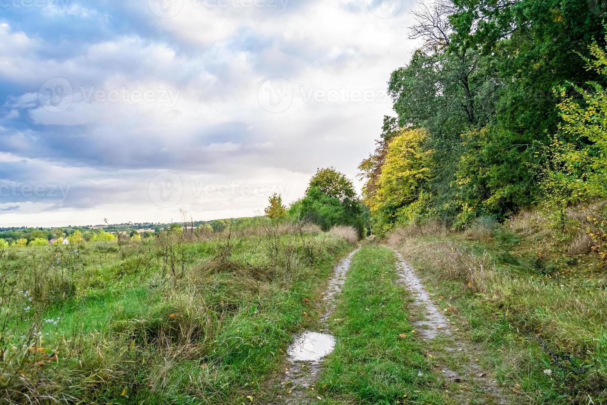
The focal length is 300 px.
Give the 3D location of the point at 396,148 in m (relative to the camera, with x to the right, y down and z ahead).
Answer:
(7.66, -4.47, 24.84)

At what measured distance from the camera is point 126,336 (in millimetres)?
3729

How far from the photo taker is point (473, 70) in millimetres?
16500

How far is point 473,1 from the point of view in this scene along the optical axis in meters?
11.2

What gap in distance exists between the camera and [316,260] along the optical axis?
11.6 metres

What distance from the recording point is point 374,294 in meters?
7.61

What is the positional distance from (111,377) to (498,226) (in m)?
15.8

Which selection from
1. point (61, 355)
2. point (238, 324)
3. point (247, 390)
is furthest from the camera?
point (238, 324)

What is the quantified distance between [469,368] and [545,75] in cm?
1104

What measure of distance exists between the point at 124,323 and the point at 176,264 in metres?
3.46

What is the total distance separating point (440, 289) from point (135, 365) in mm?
7047

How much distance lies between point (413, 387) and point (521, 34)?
1399 cm

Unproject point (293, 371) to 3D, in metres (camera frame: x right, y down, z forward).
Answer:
(-0.14, 2.38, 4.26)

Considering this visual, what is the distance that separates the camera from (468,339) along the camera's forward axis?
4992mm

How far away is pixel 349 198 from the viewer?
40250mm

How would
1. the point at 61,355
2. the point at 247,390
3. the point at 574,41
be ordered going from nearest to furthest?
the point at 61,355
the point at 247,390
the point at 574,41

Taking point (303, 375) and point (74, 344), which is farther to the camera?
point (303, 375)

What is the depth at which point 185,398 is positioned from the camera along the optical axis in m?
3.20

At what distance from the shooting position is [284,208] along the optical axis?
36688 mm

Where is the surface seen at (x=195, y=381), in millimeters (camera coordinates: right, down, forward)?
(-1221, 2024, 3414)

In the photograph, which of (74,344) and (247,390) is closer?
(74,344)

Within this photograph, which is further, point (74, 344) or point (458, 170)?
point (458, 170)

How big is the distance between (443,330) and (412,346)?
112cm
